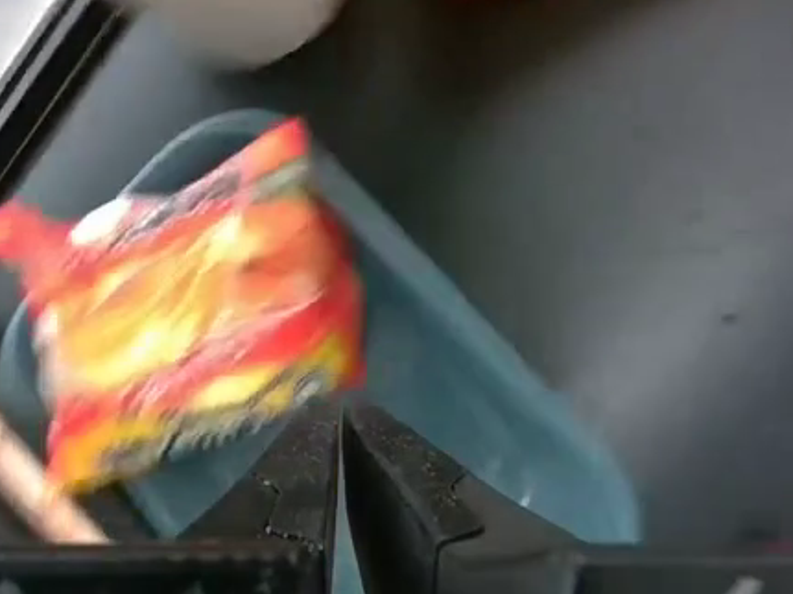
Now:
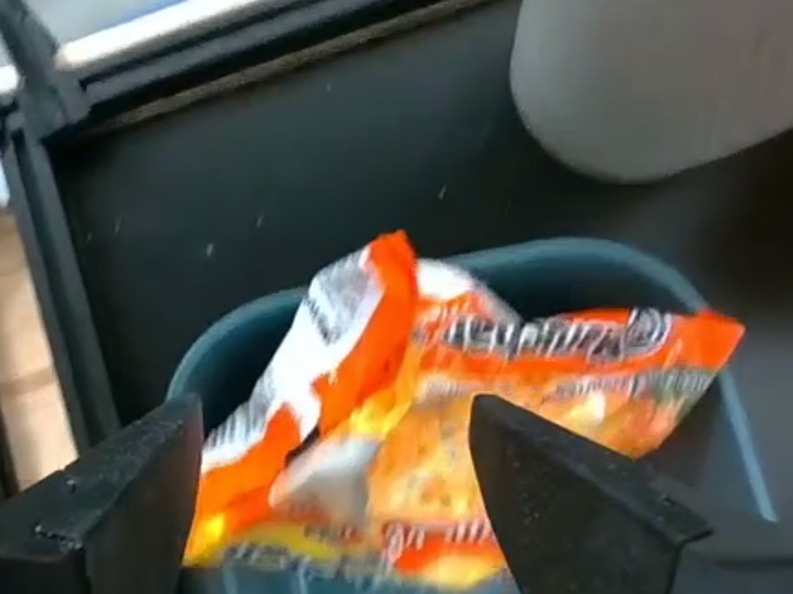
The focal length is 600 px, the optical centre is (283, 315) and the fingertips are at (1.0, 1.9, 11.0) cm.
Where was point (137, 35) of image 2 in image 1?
out of view
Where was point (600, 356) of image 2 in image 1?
[226, 192]
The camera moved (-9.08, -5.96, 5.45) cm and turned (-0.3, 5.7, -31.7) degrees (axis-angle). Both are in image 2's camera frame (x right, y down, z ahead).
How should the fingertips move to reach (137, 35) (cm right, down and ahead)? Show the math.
Same point in image 1: out of view, so can't triangulate
Estimated depth: about 26.2 cm
Right of the camera = (x - centre x) * depth / focal length = (137 - 283) * 26.2 / 600 = -6.4 cm
Down from the camera = (y - centre y) * depth / focal length = (35 - 315) * 26.2 / 600 = -12.2 cm
Offset = (right, down, depth) - fingertips = (-6.4, -12.2, 26.2) - (1.0, 1.9, 11.0) = (-7.4, -14.1, 15.2) cm
Would closing now pinch that exact spot? no
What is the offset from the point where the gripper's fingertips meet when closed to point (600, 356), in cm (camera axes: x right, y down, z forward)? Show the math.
Same point in image 1: (226, 192)
Lens distortion: small
Without the rotation = (226, 192) rotated by (0.3, -5.7, 31.7) degrees = (243, 160)
Disparity in x = 243 - 600 = -357 px
Pixels from centre = 243 - 283 = -40 px
Depth = (focal length * move right - pixels from centre * move ahead) / disparity = (600 * (-9.08) - (-40) * 5.45) / (-357) = (-5448 - (-218)) / (-357) = -5230 / (-357) = 14.6 cm
Right of the camera = (x - centre x) * depth / focal length = (600 - 283) * 14.6 / 600 = 7.7 cm
Down from the camera = (y - centre y) * depth / focal length = (356 - 315) * 14.6 / 600 = 1.0 cm
Offset = (right, down, depth) - fingertips = (7.7, 1.0, 14.6) - (1.0, 1.9, 11.0) = (6.7, -0.9, 3.6) cm
Would closing now pinch that exact spot? no
